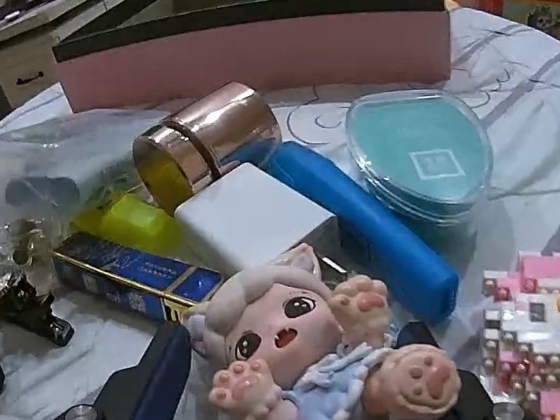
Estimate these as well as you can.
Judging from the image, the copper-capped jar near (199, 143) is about 62 millimetres long.
